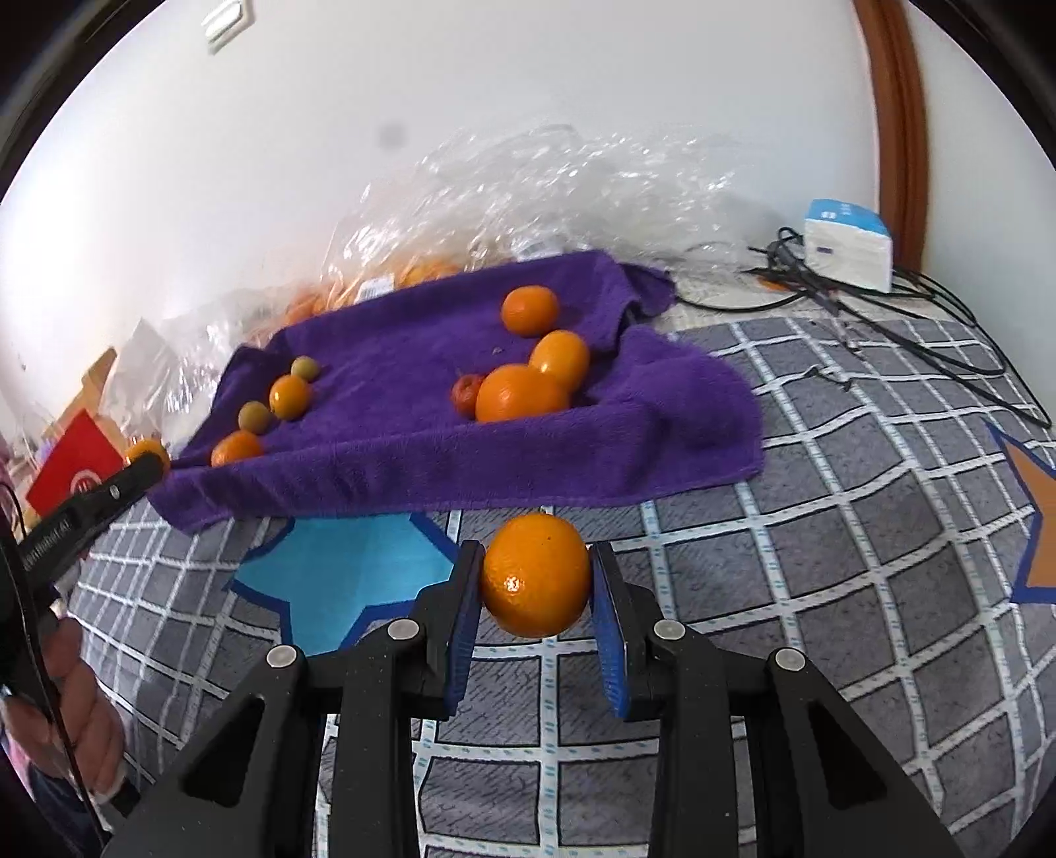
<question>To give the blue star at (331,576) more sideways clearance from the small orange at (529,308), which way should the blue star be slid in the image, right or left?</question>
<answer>left</answer>
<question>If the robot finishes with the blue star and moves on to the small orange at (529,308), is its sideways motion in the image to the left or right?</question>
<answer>right</answer>
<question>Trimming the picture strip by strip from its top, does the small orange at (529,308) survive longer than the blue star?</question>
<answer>no</answer>
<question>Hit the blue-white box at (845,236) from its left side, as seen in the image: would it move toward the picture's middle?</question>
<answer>no</answer>
